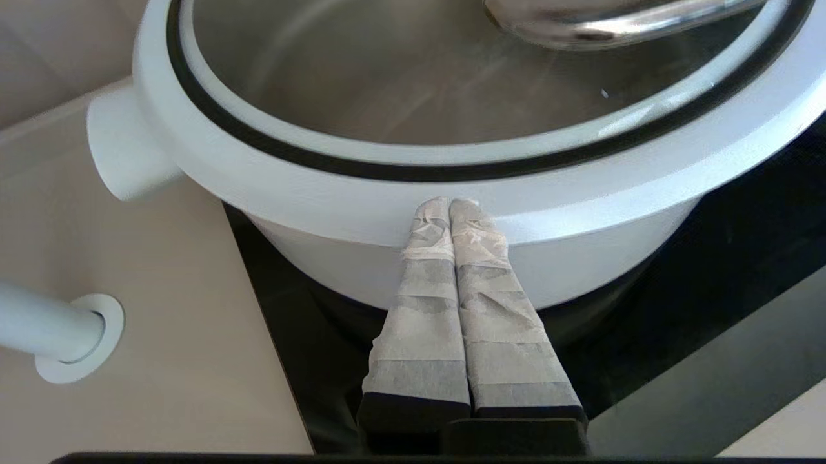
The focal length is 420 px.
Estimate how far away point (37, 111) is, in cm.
36.1
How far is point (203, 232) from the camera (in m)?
0.292
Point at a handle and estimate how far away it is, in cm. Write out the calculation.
Location: (136, 166)
Edge pixels: (97, 96), (151, 191)
Size in pixels = √((151 − 97)² + (191 − 96)²) = 109 px
Physical size ≈ 5.7 cm
Distance = focal length × physical size / size in pixels = 420 × 5.7 / 109 = 22.0 cm
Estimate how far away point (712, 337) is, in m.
0.214
